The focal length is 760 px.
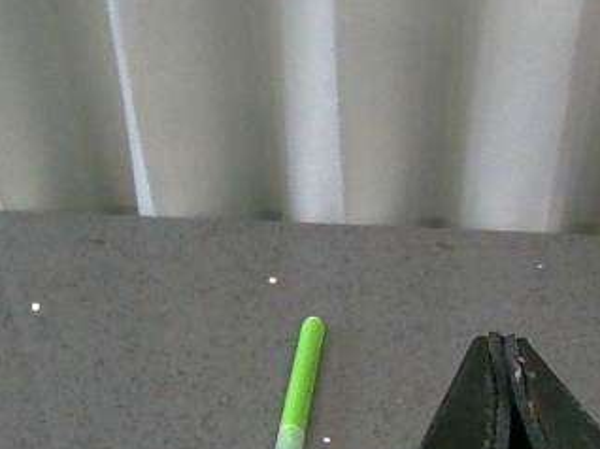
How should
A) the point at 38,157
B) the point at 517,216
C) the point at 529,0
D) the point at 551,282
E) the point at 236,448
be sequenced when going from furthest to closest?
the point at 38,157, the point at 517,216, the point at 551,282, the point at 529,0, the point at 236,448

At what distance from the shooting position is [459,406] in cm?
8.0

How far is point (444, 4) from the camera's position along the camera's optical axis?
0.551m

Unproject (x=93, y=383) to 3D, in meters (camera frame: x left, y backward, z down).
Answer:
(0.128, -0.502, 0.100)

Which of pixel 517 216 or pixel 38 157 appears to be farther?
pixel 38 157

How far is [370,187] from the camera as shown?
0.629 m

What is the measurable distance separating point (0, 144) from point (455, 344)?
39.7cm

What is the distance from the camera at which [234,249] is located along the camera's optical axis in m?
0.623

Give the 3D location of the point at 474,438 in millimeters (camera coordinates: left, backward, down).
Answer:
(-18, -75, 22)

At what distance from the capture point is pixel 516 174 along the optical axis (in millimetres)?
597

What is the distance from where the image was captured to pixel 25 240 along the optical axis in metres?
0.647

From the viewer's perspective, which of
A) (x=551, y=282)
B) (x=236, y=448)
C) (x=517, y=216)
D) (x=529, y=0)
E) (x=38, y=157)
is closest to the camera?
(x=236, y=448)

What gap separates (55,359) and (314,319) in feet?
0.556

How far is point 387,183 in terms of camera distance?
0.631 m

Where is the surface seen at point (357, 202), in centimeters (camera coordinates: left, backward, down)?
(-4.9, -63.3, -1.8)

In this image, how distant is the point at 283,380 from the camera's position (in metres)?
0.493

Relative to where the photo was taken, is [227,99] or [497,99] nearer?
[497,99]

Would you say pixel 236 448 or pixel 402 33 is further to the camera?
pixel 402 33

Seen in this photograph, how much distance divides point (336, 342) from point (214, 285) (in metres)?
0.113

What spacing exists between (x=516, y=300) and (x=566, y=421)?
494 millimetres

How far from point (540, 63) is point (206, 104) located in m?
0.264

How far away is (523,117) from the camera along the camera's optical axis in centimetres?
56.6

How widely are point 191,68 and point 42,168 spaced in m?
0.171
